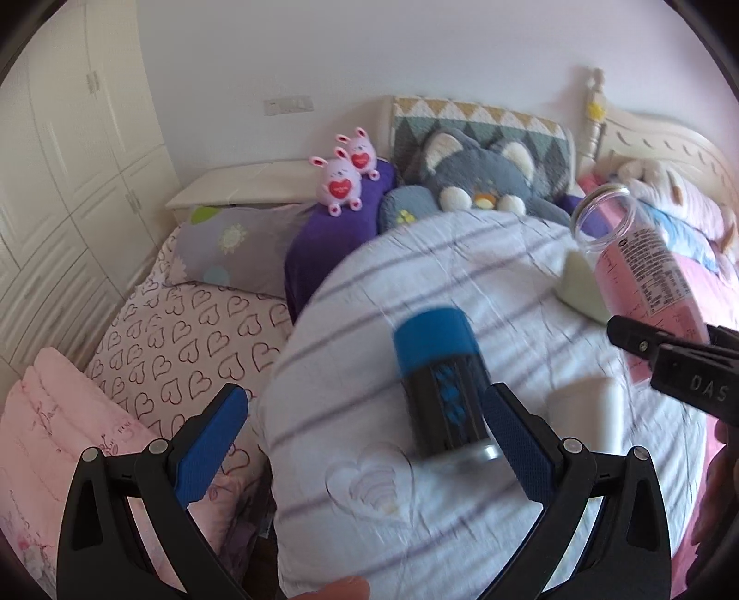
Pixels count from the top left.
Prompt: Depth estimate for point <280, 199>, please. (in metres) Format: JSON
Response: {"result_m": 1.031}

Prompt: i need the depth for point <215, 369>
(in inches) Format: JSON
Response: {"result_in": 29.3}

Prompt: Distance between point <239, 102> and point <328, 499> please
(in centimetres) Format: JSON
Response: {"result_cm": 159.4}

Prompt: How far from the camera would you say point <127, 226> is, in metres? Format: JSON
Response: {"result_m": 1.213}

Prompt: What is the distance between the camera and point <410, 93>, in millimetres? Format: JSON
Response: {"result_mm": 919}

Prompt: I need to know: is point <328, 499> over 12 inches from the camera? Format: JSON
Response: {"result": false}

